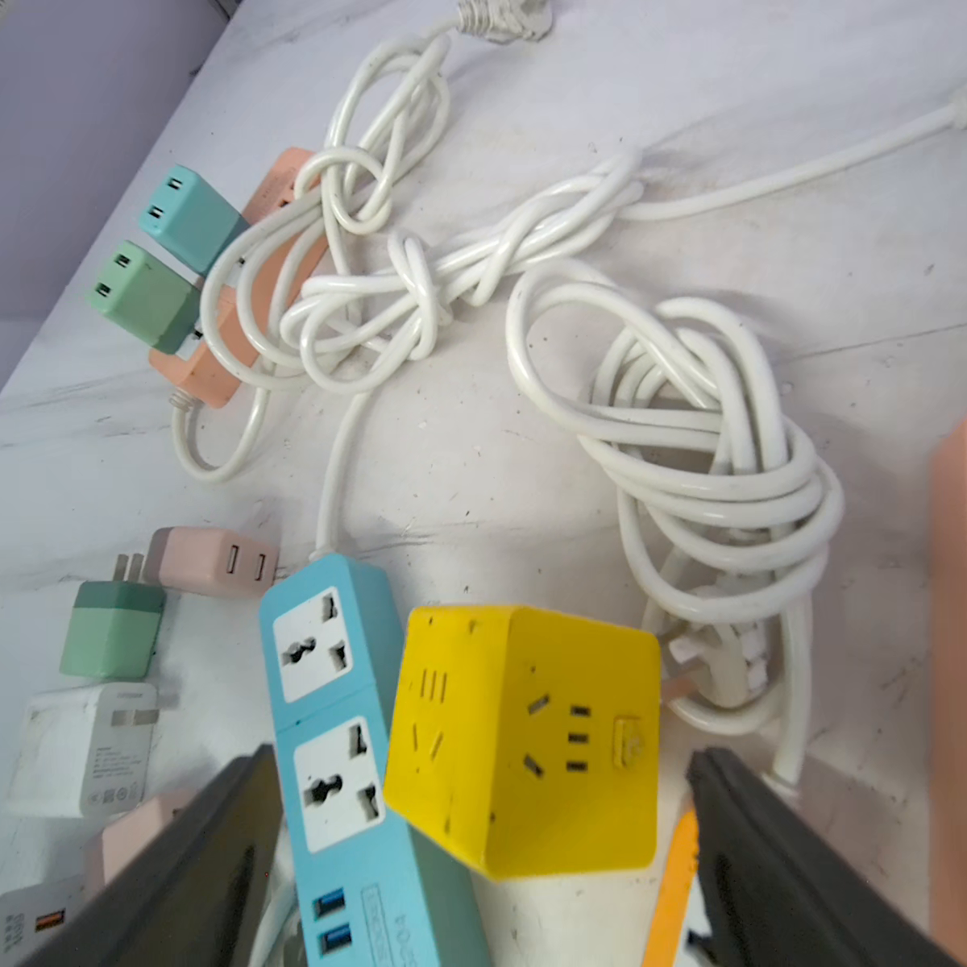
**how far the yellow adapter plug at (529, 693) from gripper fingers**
0.046 metres

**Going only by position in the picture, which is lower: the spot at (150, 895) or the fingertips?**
the spot at (150, 895)

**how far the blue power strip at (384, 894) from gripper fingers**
0.118 metres

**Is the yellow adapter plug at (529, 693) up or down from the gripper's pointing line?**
down

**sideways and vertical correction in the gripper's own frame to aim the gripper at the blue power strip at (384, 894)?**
left by 0.031 metres / down by 0.107 metres

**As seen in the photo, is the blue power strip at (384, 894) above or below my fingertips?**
below

